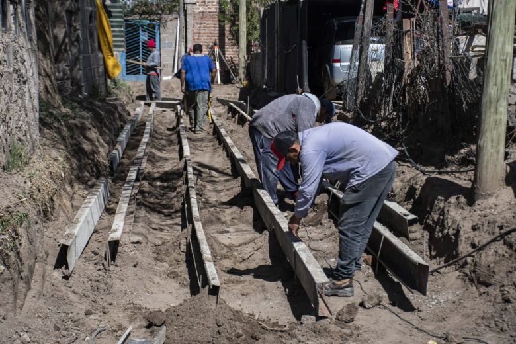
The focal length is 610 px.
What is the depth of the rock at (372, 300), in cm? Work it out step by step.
Endpoints: (359, 304), (383, 297)
Real size ≈ 19.2 cm
Size in the image = √((383 − 359)² + (304 − 297)²) = 25 px
Distance from the camera = focal length × real size ÷ size in the image = 610 × 19.2 ÷ 25 = 468.5 cm
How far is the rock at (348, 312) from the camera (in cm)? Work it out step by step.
Endpoints: (336, 312), (357, 312)
Real size ≈ 15.5 cm
Size in the image = 357 − 336 = 21 px
Distance from the camera = focal length × real size ÷ size in the image = 610 × 15.5 ÷ 21 = 450.2 cm
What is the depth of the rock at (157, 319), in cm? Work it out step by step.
Endpoints: (145, 318), (166, 318)
Real size ≈ 15.1 cm
Size in the image = 166 − 145 = 21 px
Distance from the camera = focal length × real size ÷ size in the image = 610 × 15.1 ÷ 21 = 438.6 cm
